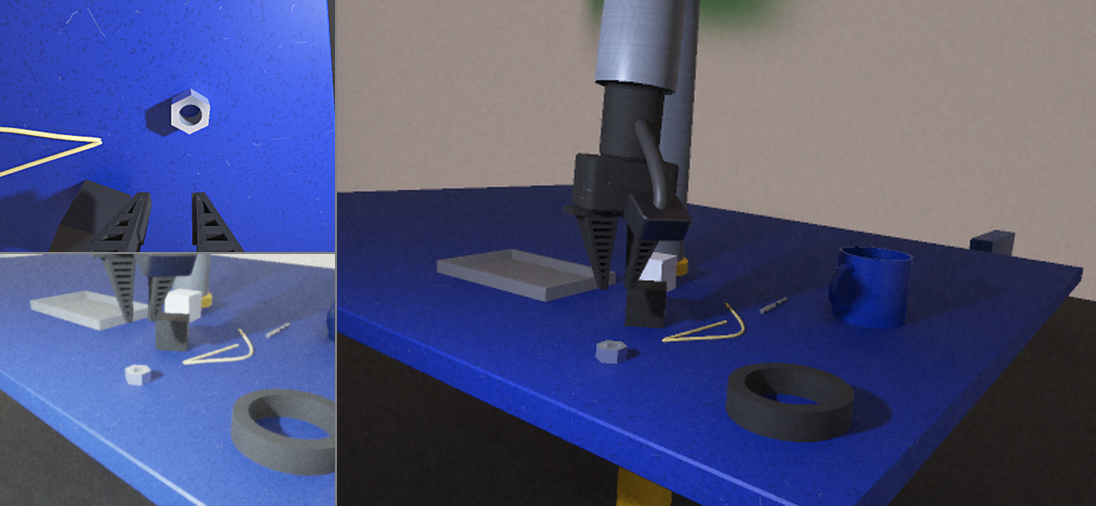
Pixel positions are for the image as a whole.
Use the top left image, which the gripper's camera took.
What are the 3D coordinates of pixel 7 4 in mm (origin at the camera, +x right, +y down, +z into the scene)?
(-90, -70, 122)

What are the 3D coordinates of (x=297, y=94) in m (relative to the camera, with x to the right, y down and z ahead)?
(0.095, -0.023, 0.134)

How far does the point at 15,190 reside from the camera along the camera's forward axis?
0.196 meters

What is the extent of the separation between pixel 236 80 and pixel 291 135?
0.224 feet

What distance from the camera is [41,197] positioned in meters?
0.200

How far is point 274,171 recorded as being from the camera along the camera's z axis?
6.64 inches

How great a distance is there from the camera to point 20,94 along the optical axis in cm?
14.9

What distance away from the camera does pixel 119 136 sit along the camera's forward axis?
161mm

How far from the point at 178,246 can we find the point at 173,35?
0.734 ft

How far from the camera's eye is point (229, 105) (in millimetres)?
141

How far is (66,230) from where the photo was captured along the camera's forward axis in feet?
0.493

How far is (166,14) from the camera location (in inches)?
4.59

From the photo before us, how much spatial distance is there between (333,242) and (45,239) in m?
0.328

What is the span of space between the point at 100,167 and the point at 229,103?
12.1 centimetres

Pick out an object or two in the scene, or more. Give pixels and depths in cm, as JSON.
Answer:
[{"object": "nut", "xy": [194, 120], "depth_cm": 14.2}, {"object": "block", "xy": [86, 218], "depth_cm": 15.8}]
